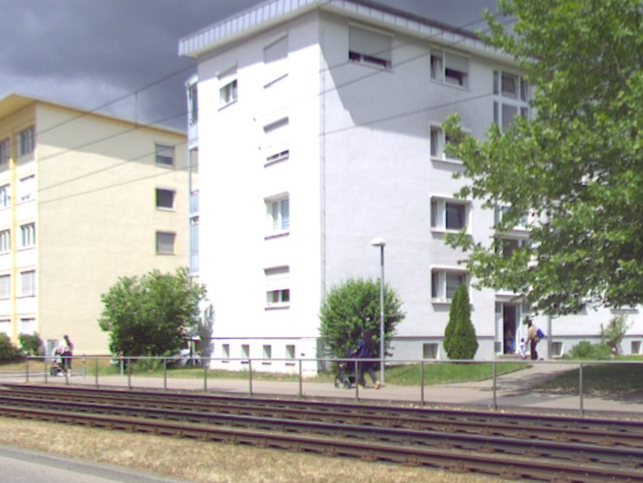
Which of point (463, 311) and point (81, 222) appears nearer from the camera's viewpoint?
point (463, 311)

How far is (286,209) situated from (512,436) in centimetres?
1840

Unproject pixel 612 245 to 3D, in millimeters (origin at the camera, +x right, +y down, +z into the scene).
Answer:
(5849, 38, 15910)

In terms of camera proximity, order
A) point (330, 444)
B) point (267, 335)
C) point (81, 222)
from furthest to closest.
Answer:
point (81, 222) > point (267, 335) > point (330, 444)

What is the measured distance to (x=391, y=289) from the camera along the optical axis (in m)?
30.6

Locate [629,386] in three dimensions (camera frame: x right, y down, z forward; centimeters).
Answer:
(713, 325, 1807)

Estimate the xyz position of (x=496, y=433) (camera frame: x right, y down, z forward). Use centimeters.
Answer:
(277, 295, 1262)

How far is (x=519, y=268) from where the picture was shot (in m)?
18.4

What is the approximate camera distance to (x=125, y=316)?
34678 millimetres

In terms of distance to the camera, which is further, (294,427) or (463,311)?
(463,311)

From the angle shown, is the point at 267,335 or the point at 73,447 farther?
the point at 267,335

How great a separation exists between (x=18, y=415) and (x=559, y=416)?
11441 mm

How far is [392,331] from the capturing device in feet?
99.5

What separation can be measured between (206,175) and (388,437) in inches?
993

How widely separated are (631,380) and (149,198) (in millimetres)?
39638

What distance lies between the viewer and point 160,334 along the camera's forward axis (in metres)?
35.3

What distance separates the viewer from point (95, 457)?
10348 millimetres

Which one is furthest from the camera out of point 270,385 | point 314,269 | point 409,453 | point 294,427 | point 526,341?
point 526,341

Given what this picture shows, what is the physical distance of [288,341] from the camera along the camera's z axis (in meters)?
27.6

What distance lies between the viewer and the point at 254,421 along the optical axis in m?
14.9

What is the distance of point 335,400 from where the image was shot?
19342 mm

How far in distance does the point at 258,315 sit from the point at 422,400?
14167 mm

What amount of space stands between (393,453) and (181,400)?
13.0 meters
